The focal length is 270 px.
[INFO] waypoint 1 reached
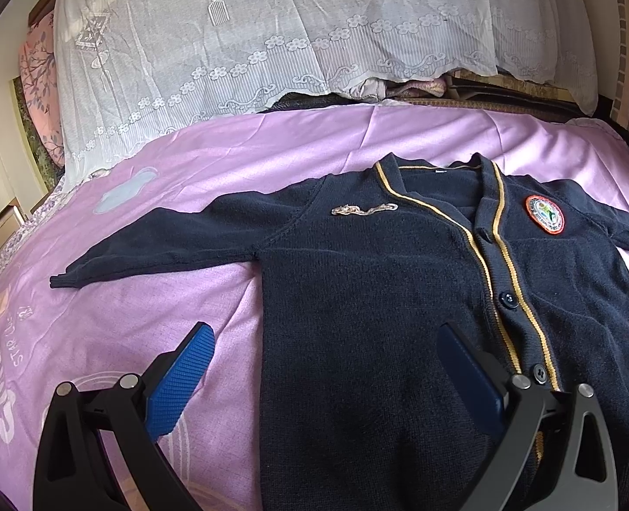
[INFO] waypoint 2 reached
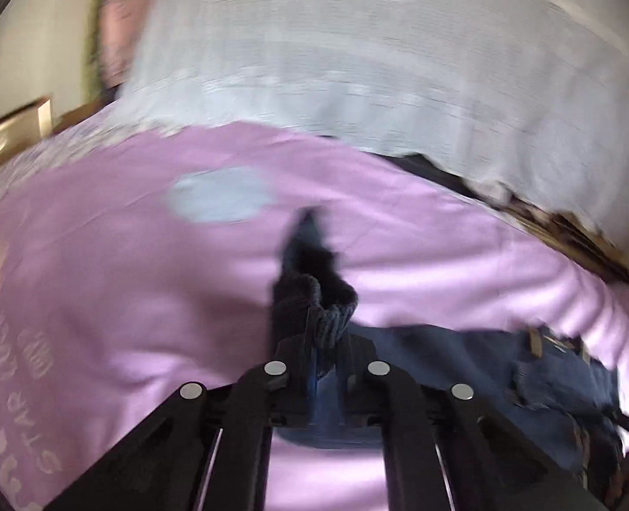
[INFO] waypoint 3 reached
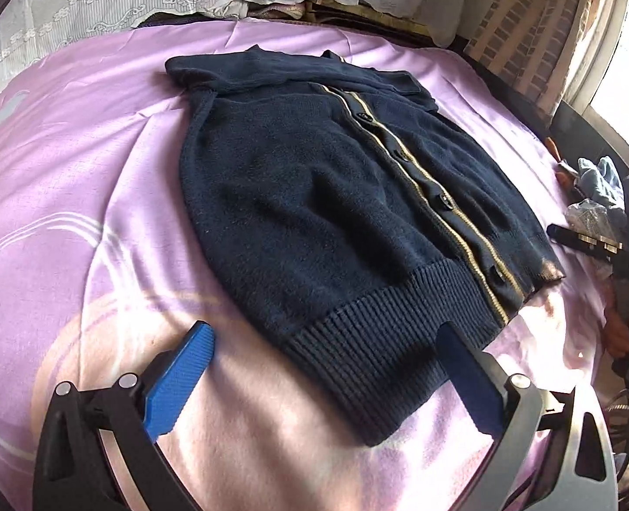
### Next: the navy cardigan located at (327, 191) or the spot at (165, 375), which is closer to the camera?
The spot at (165, 375) is closer.

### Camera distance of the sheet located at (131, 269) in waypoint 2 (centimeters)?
22.5 cm from the camera.

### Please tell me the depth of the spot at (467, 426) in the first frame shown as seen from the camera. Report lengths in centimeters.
9.6 cm.

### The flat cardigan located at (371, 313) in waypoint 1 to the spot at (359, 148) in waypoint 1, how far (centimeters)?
Straight line: 29.9 cm.

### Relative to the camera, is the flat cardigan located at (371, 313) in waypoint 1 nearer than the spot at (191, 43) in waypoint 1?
yes

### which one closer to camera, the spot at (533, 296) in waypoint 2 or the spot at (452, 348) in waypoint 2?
It's the spot at (452, 348) in waypoint 2.

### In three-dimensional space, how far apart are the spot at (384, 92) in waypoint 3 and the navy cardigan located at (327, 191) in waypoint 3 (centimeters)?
It comes to 22.7 cm.

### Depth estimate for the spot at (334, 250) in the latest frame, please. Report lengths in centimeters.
13.4 cm.

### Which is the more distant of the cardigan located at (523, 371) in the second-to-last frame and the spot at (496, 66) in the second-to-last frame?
Probably the spot at (496, 66) in the second-to-last frame.

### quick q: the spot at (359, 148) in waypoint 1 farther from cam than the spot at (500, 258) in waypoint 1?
yes

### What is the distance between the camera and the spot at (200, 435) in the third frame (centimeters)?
Estimated at 7.8 cm.

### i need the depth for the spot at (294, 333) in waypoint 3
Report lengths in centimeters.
10.3 cm.

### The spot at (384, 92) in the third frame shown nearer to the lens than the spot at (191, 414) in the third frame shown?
no

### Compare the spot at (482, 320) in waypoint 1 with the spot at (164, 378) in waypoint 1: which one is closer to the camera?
The spot at (164, 378) in waypoint 1 is in front.

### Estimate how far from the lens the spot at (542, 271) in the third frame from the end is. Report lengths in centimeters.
15.3 cm or so.

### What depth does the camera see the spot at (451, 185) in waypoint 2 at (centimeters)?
59.8 cm, roughly.

